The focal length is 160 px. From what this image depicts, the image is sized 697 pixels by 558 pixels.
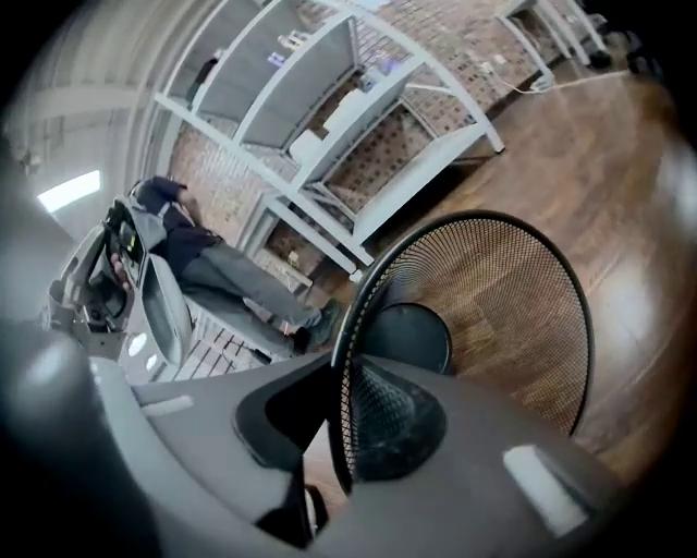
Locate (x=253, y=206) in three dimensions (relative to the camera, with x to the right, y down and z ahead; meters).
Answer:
(-0.544, -0.395, 0.834)

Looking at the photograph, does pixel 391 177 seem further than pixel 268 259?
No

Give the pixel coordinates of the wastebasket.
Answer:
(512, 316)

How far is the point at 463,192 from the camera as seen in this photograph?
24.01 inches

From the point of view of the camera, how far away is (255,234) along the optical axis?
1000 millimetres

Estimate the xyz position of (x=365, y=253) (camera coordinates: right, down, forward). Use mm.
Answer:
(96, -117, 880)

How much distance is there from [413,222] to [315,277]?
3.948 ft

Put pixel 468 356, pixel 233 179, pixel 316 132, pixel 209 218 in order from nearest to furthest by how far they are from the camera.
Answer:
pixel 468 356 → pixel 316 132 → pixel 233 179 → pixel 209 218

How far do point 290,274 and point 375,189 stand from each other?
47.54 inches

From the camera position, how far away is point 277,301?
2.326ft

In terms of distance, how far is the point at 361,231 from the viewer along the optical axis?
33.51 inches

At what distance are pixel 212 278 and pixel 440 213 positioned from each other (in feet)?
3.521

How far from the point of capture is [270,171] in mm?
697

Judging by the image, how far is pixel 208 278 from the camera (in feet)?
1.997

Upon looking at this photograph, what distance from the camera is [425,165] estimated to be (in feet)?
2.231

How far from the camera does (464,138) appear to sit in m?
0.510

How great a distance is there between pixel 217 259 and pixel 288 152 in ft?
3.465

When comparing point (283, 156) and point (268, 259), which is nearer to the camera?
point (283, 156)
